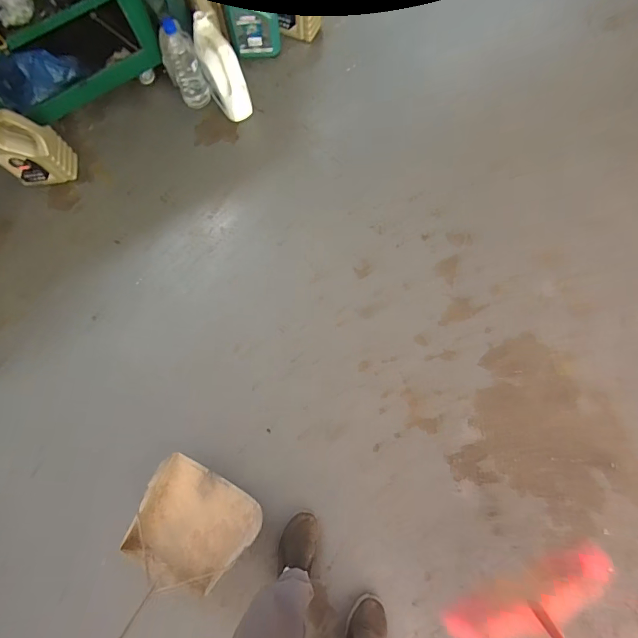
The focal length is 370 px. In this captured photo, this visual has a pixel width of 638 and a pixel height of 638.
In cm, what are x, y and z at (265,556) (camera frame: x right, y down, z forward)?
(-15.6, 69.2, 109.2)

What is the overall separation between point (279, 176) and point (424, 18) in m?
0.85

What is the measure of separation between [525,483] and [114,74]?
2.00 meters

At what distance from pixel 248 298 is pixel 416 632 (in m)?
1.09

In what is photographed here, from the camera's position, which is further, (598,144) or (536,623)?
(598,144)

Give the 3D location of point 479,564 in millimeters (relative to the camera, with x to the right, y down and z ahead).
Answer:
(458, 702, 1080)

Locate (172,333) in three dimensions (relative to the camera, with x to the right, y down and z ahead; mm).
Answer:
(-515, 49, 1299)

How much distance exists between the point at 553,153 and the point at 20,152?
1.92 m

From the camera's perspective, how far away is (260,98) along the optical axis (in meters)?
1.48

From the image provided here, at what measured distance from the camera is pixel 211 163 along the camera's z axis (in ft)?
4.59

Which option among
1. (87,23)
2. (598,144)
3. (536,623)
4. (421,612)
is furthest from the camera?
(598,144)

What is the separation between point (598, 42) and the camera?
146.8 centimetres

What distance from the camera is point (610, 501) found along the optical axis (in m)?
1.14

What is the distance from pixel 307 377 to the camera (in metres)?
1.22

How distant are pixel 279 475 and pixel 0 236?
131.4cm

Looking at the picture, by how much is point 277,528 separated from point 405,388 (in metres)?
0.57

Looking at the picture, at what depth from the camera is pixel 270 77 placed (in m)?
1.51

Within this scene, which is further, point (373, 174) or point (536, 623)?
point (373, 174)

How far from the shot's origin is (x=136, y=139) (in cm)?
143.4

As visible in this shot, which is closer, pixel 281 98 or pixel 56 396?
pixel 56 396

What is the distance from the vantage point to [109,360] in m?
1.34

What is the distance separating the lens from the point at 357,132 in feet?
4.73

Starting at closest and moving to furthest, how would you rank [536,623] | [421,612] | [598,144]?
[536,623]
[421,612]
[598,144]
